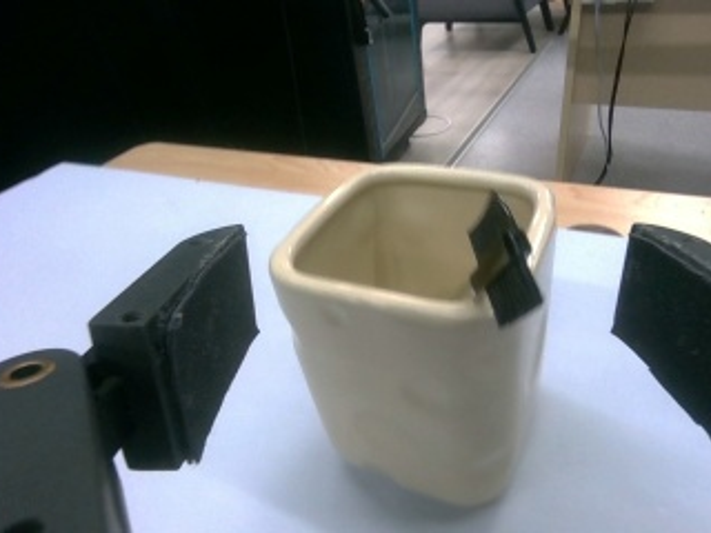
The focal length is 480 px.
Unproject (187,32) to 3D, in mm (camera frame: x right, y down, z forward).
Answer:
(-438, -618, 1312)

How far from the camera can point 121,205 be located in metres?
0.462

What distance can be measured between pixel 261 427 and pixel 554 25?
380.2 cm

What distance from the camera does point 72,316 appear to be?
34.1 cm

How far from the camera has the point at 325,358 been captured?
0.525 feet

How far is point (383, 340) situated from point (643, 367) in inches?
6.31

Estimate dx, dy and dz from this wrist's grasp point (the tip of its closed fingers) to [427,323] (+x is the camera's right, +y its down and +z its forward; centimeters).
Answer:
(0.0, 0.7, 1.7)

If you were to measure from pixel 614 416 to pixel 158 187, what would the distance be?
43.0 centimetres

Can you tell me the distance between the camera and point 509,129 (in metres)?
2.066

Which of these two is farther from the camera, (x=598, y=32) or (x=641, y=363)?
(x=598, y=32)

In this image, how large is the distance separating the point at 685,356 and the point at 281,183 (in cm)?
43.1

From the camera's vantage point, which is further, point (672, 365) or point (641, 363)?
point (641, 363)

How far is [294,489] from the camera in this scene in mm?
210

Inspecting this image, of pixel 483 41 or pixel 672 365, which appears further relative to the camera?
pixel 483 41

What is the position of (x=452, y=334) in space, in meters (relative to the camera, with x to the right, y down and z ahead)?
(0.026, 0.018, 0.127)

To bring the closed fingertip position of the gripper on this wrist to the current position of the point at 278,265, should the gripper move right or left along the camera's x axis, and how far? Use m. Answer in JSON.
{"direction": "left", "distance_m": 0.043}

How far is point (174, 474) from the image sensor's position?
0.749 feet

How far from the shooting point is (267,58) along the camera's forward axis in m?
1.301

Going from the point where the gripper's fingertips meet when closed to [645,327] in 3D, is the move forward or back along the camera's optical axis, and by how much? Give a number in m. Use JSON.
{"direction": "back", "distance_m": 0.018}

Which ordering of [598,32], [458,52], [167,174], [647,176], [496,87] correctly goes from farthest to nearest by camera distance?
[458,52] → [496,87] → [647,176] → [598,32] → [167,174]

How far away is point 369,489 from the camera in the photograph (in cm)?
20.3

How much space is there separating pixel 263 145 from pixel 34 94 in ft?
1.817

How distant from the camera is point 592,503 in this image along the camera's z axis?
181mm

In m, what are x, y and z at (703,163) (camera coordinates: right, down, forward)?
(1.248, -0.372, 1.613)

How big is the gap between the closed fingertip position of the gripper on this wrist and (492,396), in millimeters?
51

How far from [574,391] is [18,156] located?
1.287 metres

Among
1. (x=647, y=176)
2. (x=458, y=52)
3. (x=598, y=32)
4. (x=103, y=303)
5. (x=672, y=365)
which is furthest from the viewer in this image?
(x=458, y=52)
